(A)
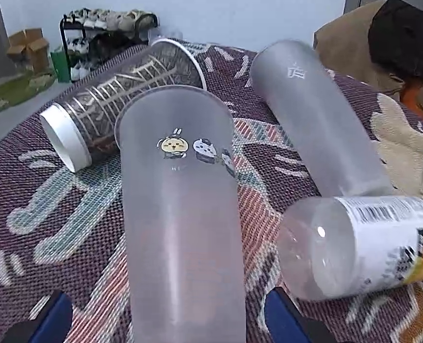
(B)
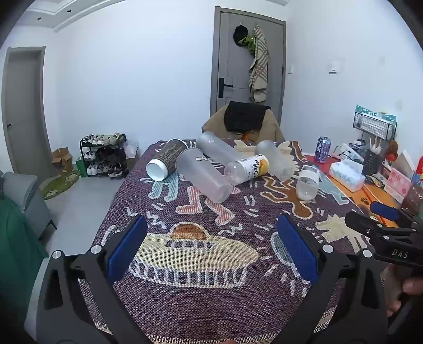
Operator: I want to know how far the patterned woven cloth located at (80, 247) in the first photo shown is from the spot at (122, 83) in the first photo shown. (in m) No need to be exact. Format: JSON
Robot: {"answer_m": 0.13}
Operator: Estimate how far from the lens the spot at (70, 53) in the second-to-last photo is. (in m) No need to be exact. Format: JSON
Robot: {"answer_m": 1.78}
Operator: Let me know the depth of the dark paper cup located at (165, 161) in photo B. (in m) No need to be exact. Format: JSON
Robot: {"answer_m": 0.42}
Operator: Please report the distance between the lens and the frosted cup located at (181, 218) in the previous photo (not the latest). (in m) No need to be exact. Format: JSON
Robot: {"answer_m": 0.14}
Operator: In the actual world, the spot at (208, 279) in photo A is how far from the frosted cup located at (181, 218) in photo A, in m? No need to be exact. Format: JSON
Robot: {"answer_m": 0.03}
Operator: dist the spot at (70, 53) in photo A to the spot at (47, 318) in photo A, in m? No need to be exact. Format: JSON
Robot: {"answer_m": 2.12}
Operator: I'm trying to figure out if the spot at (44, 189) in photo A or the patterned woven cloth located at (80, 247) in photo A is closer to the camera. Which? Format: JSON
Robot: {"answer": "patterned woven cloth located at (80, 247) in photo A"}
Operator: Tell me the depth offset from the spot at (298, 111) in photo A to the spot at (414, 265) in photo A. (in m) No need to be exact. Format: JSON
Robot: {"answer_m": -0.11}
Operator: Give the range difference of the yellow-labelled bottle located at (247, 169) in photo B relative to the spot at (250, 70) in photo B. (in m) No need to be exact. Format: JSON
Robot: {"answer_m": -1.14}
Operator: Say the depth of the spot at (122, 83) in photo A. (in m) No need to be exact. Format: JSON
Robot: {"answer_m": 0.23}
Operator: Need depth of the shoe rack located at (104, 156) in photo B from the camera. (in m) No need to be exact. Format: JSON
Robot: {"answer_m": 1.67}
